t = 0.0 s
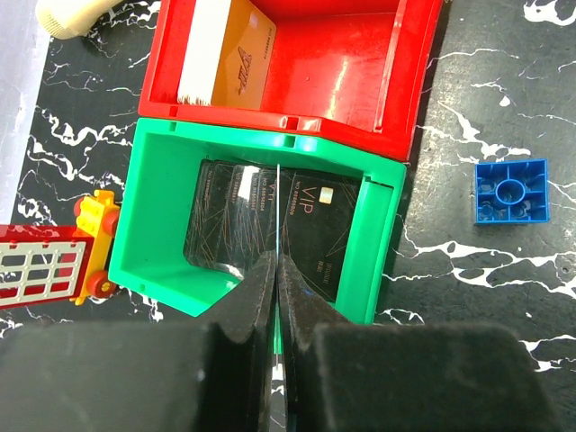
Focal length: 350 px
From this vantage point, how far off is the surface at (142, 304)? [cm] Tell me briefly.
The surface at (142, 304) sits 34.6 centimeters from the camera.
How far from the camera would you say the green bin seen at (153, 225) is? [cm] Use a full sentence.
The green bin seen at (153, 225) sits 26.9 centimeters from the camera.
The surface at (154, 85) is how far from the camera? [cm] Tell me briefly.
The depth of the surface at (154, 85) is 24.6 centimeters.
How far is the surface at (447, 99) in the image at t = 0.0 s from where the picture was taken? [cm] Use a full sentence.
The surface at (447, 99) in the image at t = 0.0 s is at a depth of 23.4 centimeters.
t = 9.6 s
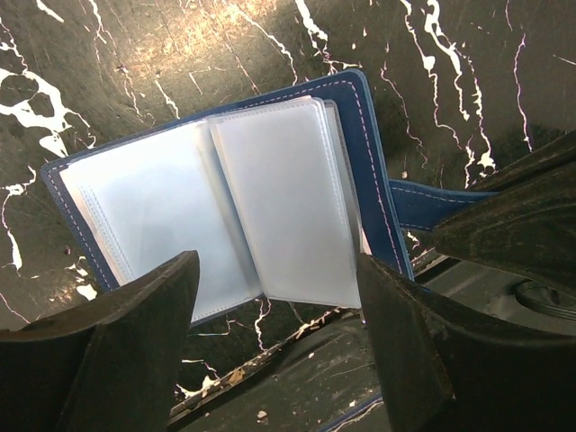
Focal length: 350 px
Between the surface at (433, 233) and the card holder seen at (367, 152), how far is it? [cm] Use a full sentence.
The actual distance between the card holder seen at (367, 152) and the surface at (433, 233) is close to 3.6 centimeters.
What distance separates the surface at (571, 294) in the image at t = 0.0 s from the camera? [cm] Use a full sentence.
From the lens, the surface at (571, 294) in the image at t = 0.0 s is about 20.1 centimeters away.
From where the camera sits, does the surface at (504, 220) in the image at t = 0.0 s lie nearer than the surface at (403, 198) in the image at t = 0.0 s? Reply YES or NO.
YES
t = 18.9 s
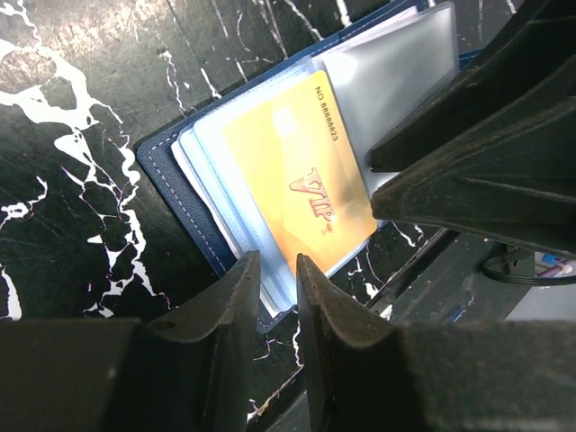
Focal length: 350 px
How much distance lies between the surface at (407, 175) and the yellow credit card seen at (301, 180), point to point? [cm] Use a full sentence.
The yellow credit card seen at (301, 180) lies at a distance from the surface at (407, 175) of about 4.3 centimeters.
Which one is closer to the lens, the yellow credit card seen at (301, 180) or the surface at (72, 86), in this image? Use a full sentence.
Of the two, the yellow credit card seen at (301, 180) and the surface at (72, 86), the one nearest the camera is the surface at (72, 86).
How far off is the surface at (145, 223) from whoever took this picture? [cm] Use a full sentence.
From the lens, the surface at (145, 223) is about 13.6 centimeters away.
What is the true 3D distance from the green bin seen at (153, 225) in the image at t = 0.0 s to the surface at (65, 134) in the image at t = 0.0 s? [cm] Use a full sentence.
The 3D distance between the green bin seen at (153, 225) in the image at t = 0.0 s and the surface at (65, 134) in the image at t = 0.0 s comes to 23.7 centimeters.
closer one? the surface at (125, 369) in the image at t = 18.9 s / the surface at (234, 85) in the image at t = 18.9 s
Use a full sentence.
Out of the surface at (125, 369) in the image at t = 18.9 s and the surface at (234, 85) in the image at t = 18.9 s, closest to the camera is the surface at (125, 369) in the image at t = 18.9 s.
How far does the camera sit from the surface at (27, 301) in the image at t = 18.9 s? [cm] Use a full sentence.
Looking through the camera, the surface at (27, 301) in the image at t = 18.9 s is about 12.0 centimeters away.
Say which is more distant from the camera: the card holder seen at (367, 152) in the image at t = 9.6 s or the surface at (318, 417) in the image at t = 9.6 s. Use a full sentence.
Of the card holder seen at (367, 152) in the image at t = 9.6 s and the surface at (318, 417) in the image at t = 9.6 s, the one sitting further away is the surface at (318, 417) in the image at t = 9.6 s.
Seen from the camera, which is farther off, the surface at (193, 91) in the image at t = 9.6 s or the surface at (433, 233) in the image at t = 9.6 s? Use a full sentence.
Ranking the surface at (193, 91) in the image at t = 9.6 s and the surface at (433, 233) in the image at t = 9.6 s by depth, the farther comes out as the surface at (193, 91) in the image at t = 9.6 s.
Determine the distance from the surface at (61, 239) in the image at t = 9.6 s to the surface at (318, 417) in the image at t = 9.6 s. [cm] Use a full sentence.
The direct distance between the surface at (61, 239) in the image at t = 9.6 s and the surface at (318, 417) in the image at t = 9.6 s works out to 19.7 centimeters.
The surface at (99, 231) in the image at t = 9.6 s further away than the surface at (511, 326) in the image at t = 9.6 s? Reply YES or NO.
YES
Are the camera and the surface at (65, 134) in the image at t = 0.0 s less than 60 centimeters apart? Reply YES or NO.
YES
